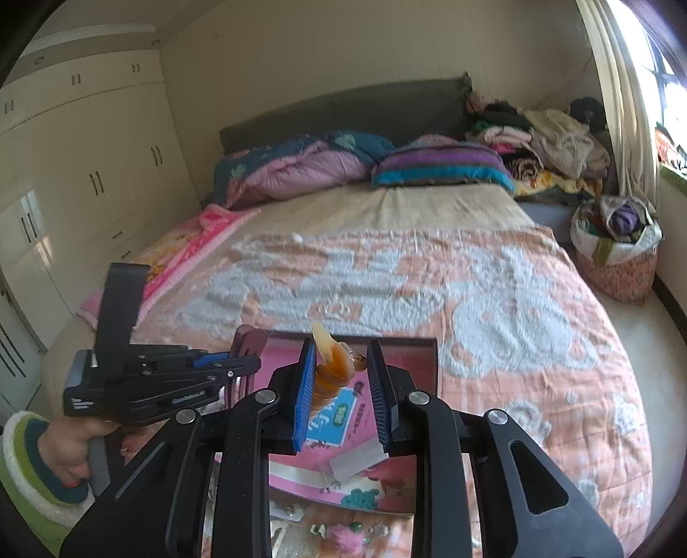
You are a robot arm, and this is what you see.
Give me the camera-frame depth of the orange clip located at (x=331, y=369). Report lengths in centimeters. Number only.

12.9

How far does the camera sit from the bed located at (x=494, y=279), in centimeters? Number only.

45.3

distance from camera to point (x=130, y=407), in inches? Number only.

4.1

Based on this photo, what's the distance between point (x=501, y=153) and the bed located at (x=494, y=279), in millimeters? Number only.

1120

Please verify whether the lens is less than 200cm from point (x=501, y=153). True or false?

True.

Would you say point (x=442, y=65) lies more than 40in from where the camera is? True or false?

True.

